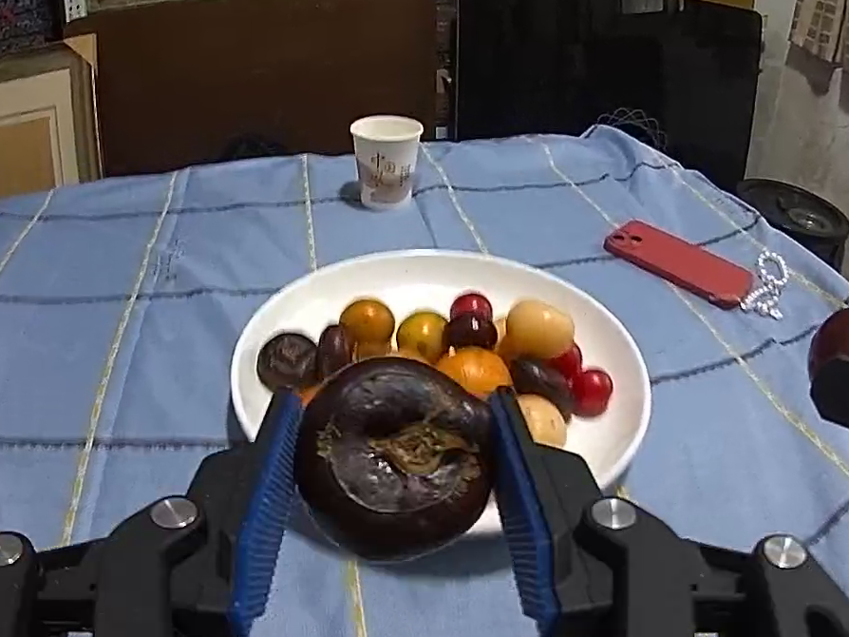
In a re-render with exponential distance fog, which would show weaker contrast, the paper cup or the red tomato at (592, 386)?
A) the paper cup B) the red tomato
A

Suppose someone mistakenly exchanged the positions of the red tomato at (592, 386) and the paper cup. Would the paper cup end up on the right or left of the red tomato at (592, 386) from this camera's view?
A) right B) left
A

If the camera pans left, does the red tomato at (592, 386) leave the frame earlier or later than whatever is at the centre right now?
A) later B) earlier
B

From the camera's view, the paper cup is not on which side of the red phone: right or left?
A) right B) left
A

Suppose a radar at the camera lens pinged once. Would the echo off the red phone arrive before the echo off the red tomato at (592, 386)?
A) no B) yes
A

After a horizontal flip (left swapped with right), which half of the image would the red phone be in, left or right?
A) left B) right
A

